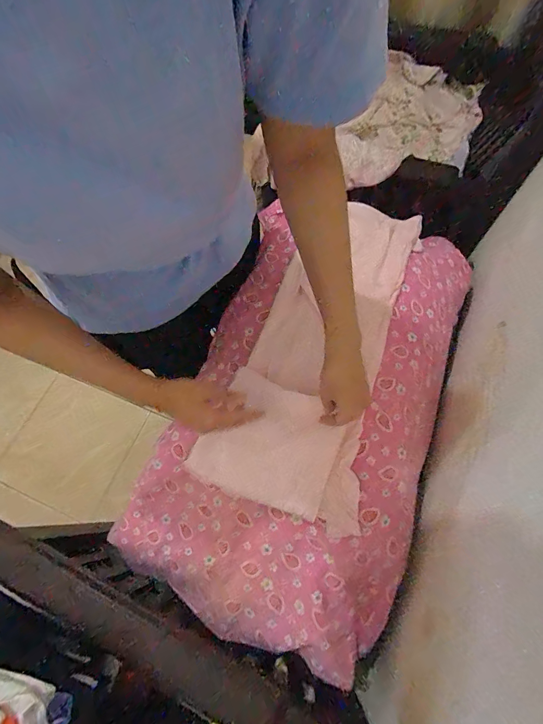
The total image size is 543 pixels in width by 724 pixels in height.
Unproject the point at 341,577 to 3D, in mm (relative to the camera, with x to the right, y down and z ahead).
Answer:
(102, 314, 500)

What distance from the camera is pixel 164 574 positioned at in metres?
0.588

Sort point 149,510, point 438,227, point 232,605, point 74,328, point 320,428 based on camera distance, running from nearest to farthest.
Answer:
1. point 74,328
2. point 320,428
3. point 232,605
4. point 149,510
5. point 438,227

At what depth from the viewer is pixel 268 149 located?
1.144ft

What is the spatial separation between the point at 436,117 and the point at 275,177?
1.018 m

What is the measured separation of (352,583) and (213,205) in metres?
0.559

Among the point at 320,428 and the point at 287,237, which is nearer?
the point at 320,428

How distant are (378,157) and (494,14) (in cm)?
44.2

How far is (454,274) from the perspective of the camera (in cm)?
72.2

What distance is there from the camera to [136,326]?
52.5 centimetres

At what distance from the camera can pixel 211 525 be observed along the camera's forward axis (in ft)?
1.796

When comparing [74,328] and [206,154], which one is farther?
[74,328]

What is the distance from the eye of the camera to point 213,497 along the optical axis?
54.1 centimetres

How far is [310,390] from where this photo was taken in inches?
19.96

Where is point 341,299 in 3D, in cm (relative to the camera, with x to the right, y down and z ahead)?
(7.8, -7.1, 38.6)

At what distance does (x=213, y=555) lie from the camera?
0.543m

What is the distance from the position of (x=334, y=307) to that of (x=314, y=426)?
18.2cm

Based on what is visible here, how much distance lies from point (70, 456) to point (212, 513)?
1203 millimetres

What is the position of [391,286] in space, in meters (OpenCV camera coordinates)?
(0.217, -0.136, 0.620)

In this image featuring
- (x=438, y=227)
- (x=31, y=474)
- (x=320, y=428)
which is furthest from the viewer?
(x=31, y=474)

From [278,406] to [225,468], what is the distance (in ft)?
0.390

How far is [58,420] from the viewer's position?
148.7 cm

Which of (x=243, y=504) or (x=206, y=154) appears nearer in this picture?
(x=206, y=154)
